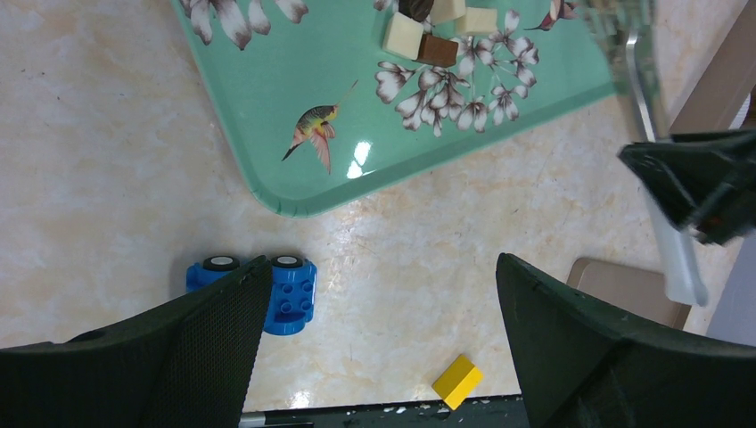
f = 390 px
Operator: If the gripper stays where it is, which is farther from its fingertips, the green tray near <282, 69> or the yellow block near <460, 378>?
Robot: The yellow block.
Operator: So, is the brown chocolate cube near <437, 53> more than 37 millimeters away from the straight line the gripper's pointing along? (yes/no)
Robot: Yes.
